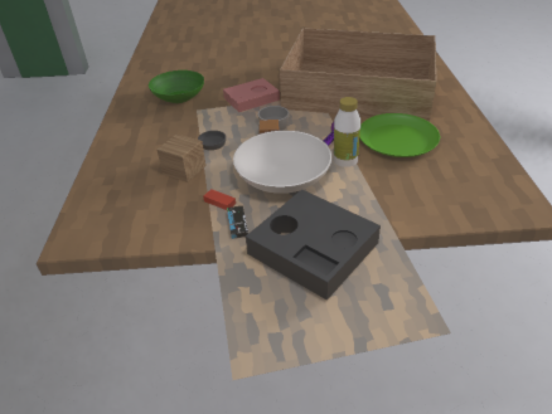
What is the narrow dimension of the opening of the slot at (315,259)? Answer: about 3.0 centimeters
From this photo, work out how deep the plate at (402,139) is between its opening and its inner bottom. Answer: about 1.5 centimeters
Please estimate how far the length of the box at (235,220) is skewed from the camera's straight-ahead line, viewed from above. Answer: about 8 degrees
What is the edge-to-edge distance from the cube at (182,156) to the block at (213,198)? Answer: about 6.0 centimeters
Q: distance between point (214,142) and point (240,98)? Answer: about 15.0 centimeters
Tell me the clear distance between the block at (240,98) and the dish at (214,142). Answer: about 10.1 centimeters
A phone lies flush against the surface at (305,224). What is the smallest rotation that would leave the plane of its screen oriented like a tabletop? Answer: about 1 degree
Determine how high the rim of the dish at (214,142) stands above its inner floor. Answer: about 1.1 centimeters
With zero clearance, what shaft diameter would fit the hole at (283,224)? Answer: about 4.3 centimeters
